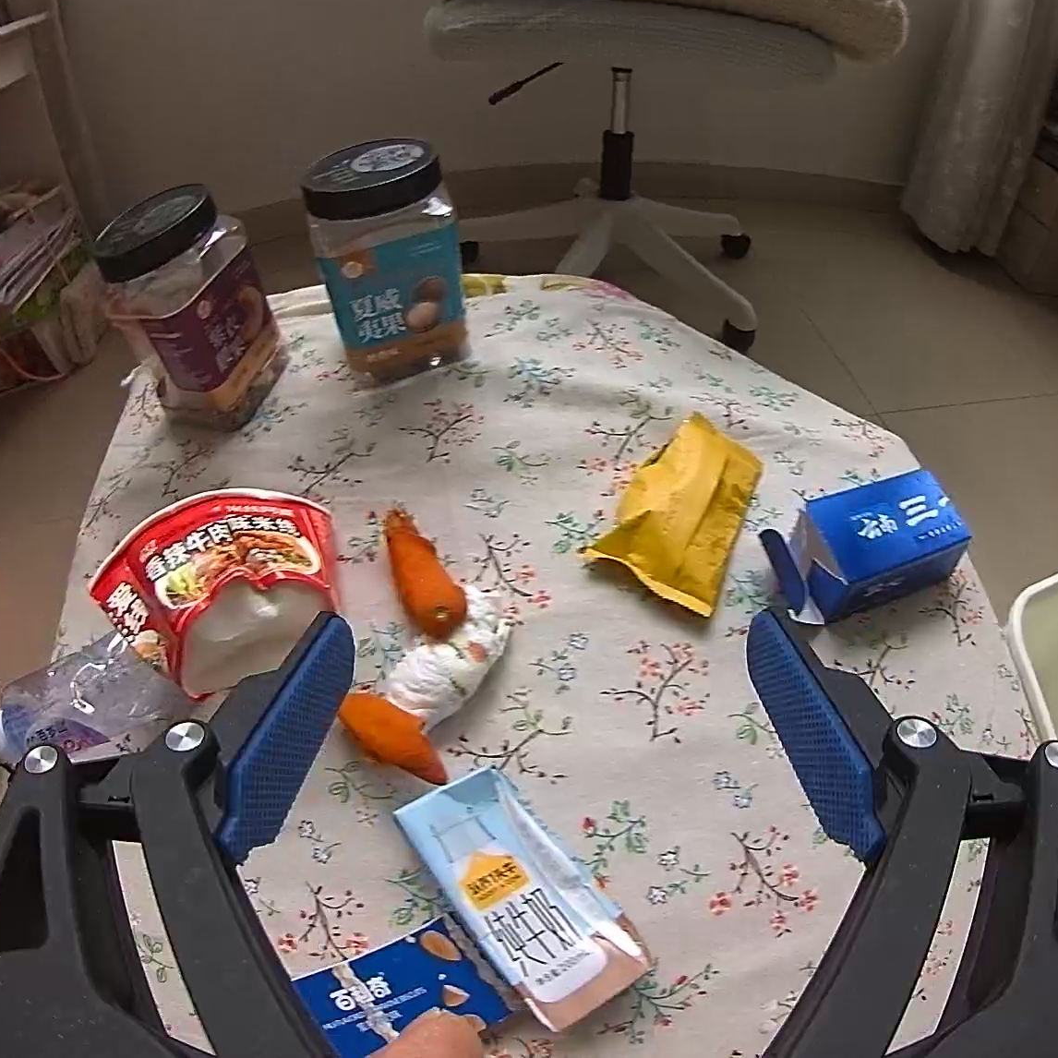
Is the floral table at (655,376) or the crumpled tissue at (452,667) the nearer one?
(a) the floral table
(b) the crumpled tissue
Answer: (b) the crumpled tissue
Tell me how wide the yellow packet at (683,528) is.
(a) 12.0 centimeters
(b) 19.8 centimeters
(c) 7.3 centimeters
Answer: (c) 7.3 centimeters
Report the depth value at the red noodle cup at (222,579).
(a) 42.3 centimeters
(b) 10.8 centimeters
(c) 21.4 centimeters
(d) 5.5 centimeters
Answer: (c) 21.4 centimeters
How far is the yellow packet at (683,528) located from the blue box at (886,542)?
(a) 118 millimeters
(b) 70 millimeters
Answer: (a) 118 millimeters
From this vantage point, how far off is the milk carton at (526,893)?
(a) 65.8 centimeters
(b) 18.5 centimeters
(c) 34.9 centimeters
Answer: (b) 18.5 centimeters
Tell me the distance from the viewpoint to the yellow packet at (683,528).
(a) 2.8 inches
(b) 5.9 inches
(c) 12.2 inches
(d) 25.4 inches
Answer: (c) 12.2 inches
